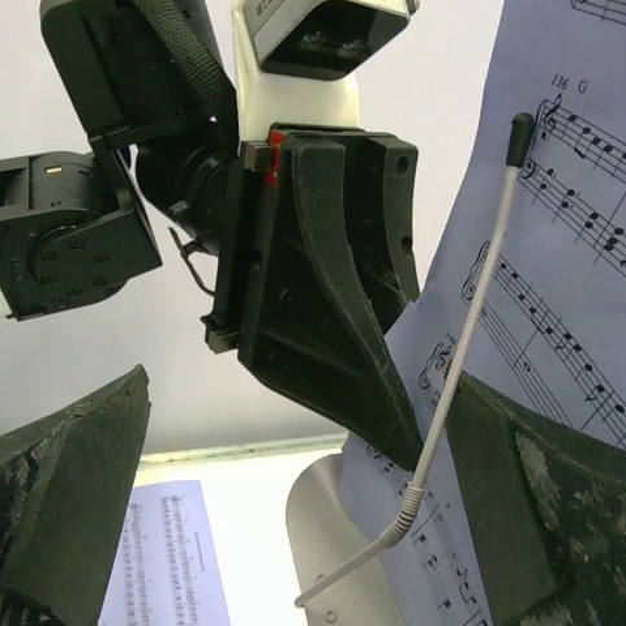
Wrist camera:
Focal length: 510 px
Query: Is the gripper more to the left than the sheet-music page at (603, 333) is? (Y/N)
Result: Y
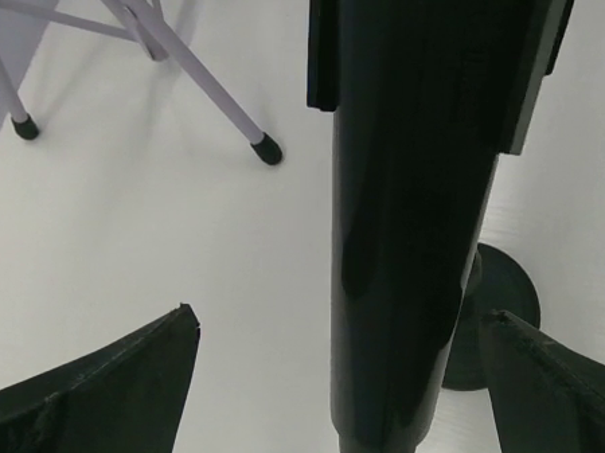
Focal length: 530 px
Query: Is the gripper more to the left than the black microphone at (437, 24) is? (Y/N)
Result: Y
